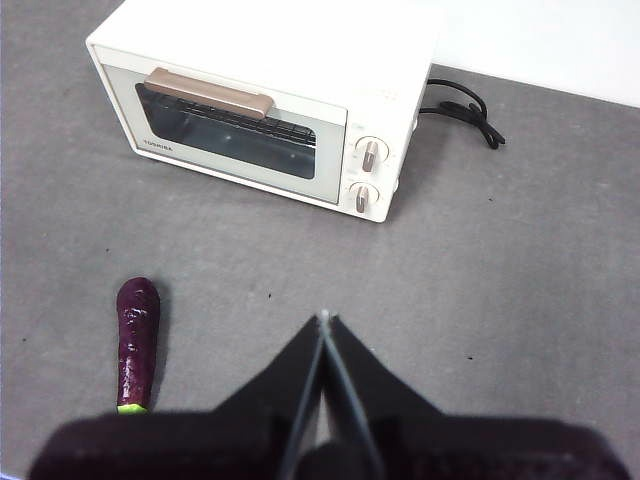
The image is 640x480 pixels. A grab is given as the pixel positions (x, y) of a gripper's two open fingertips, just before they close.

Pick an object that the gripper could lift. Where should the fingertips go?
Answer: [[115, 347], [167, 340]]

